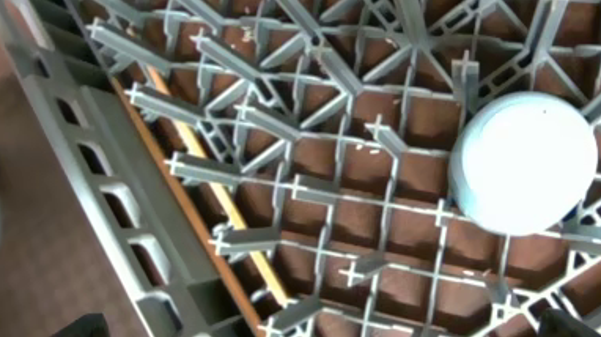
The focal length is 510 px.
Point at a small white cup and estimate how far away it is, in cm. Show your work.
Location: (523, 169)
Endpoints: (475, 116), (570, 210)
Apparent size = √((570 - 475)² + (210 - 116)²) = 134 px
Actual size ≈ 5.8 cm
Distance from the camera = focal length · actual size / apparent size = 510 · 5.8 / 134 = 22.1 cm
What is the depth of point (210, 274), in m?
0.342
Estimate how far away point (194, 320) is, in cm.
30.1
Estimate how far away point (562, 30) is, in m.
0.315
